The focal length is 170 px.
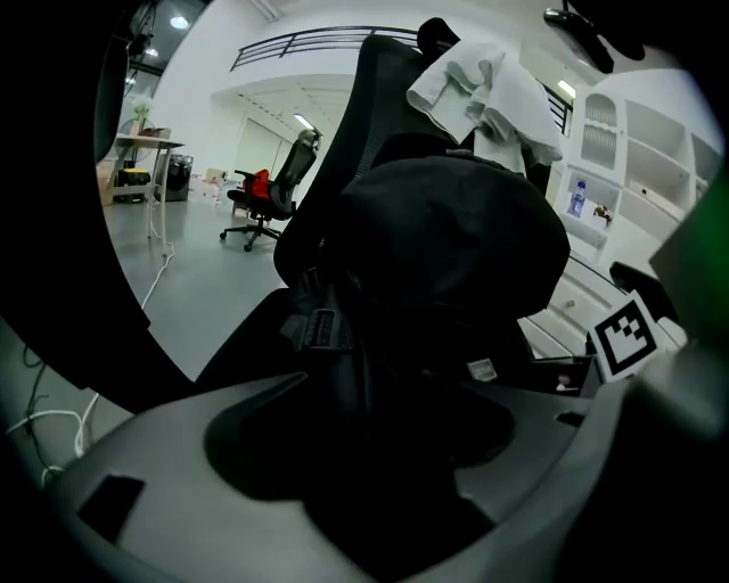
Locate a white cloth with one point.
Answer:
(484, 85)

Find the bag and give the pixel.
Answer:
(450, 245)

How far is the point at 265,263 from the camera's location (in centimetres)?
123.4

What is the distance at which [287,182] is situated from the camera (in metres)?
1.284

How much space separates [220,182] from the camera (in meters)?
2.483

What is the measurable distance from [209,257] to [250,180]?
692 millimetres

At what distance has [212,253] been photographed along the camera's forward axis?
1.081 meters

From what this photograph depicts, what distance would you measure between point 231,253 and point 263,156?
14.431ft

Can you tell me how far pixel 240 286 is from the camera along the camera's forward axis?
2.879 ft

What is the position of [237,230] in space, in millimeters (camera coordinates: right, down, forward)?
(-1219, -592, 1360)

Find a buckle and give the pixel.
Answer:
[325,331]

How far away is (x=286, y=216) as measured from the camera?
56.33 inches

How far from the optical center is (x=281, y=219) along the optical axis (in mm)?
1438

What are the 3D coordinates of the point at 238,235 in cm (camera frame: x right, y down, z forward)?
(-138.8, -63.0, 157.6)

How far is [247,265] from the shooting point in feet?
3.627
